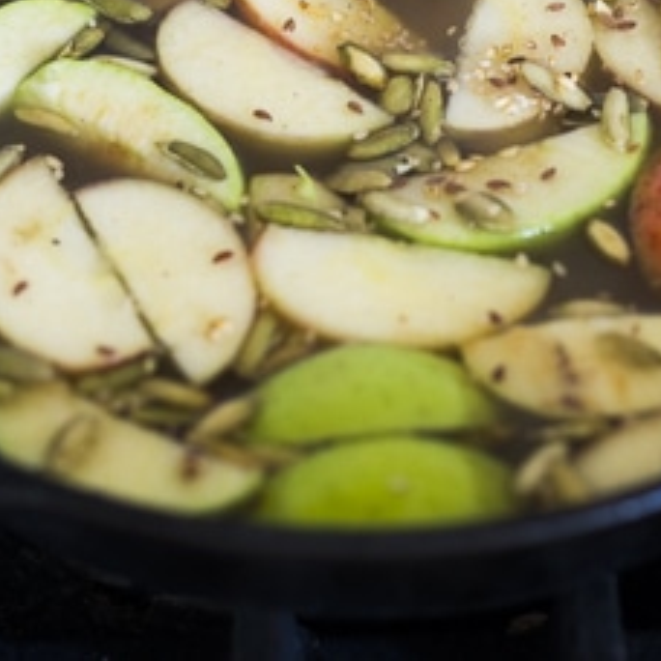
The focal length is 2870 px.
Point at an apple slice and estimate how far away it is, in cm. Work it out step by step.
Pixel: (392, 288)
Endpoints: (253, 271), (537, 302)
Apparent size = √((537 − 253)² + (302 − 271)²) = 286 px
Actual size ≈ 6.7 cm
Depth = focal length × actual size / apparent size = 2870 × 6.7 / 286 = 67.2 cm
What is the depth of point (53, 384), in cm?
65.3
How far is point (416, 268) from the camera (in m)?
0.68
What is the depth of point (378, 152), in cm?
70.7
